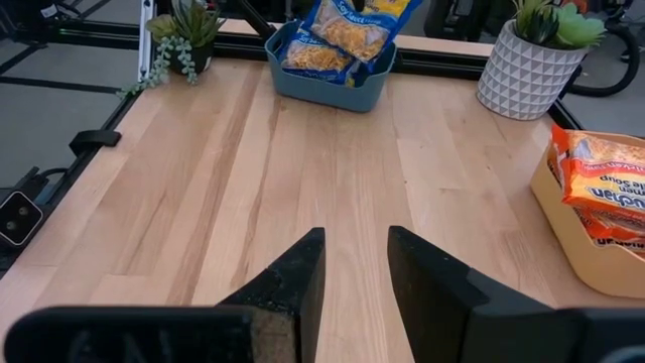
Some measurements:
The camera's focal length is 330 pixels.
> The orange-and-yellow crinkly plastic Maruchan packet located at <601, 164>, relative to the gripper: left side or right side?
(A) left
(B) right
(B) right
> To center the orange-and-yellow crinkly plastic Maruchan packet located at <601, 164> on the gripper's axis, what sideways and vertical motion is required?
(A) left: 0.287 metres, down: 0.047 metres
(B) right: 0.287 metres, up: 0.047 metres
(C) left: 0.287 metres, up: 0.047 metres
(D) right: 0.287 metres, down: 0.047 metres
(D) right: 0.287 metres, down: 0.047 metres
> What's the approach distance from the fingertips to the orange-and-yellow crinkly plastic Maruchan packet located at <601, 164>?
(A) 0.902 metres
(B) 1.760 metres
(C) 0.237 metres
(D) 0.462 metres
(C) 0.237 metres
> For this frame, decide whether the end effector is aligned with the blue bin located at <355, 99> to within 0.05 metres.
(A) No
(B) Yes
(B) Yes
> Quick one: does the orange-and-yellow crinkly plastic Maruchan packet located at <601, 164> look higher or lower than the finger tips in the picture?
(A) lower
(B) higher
(B) higher
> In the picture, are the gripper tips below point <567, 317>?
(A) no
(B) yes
(A) no
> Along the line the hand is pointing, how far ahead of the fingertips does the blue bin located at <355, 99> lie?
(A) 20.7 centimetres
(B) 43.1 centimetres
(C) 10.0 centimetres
(B) 43.1 centimetres
